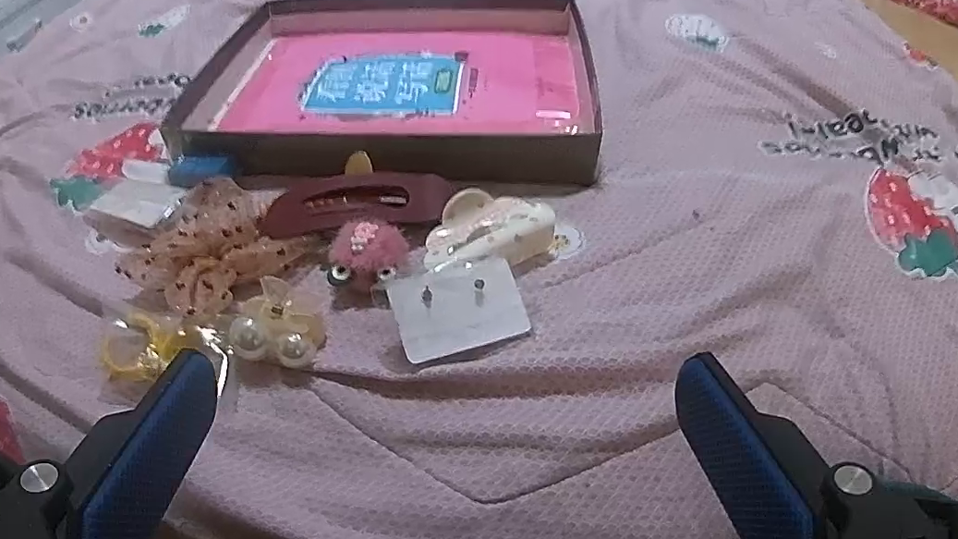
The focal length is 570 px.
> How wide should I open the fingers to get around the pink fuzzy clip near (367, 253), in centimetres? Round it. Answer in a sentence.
To grasp the pink fuzzy clip near (367, 253), the gripper must open about 4 centimetres.
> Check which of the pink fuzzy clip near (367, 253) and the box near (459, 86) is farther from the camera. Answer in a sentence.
Comparing how far the pink fuzzy clip near (367, 253) and the box near (459, 86) are from the camera, the farther is the box.
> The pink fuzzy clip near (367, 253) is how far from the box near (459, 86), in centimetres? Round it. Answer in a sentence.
Taking depth into account, the box near (459, 86) and the pink fuzzy clip near (367, 253) are 21 centimetres apart.
